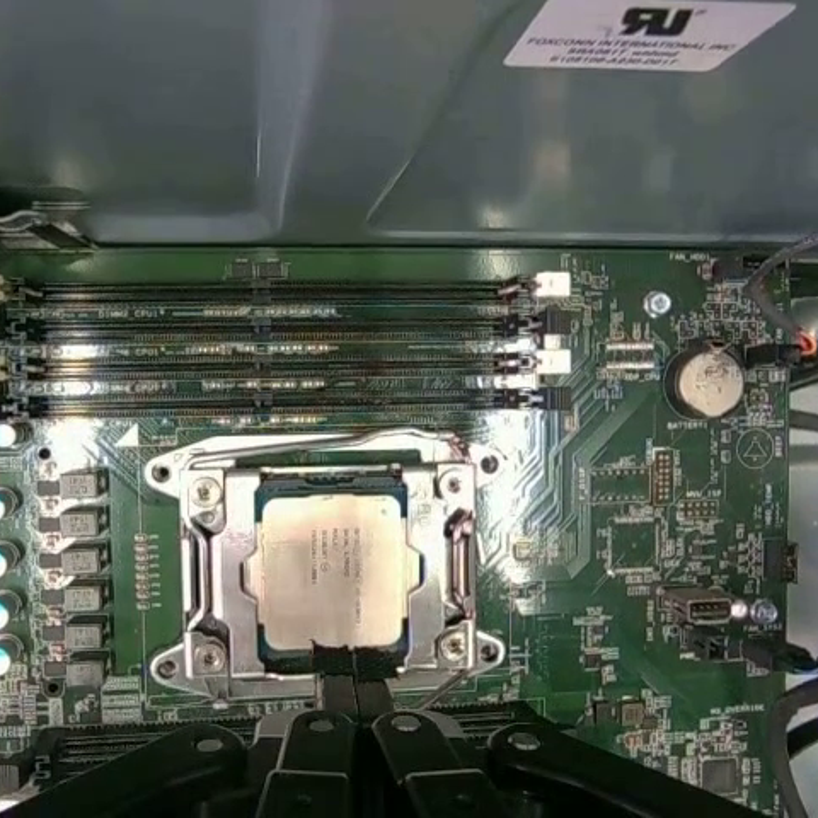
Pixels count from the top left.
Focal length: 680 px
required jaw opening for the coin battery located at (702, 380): 2.4 cm
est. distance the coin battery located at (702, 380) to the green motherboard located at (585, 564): 6.5 cm
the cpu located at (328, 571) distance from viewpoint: 18.9 cm
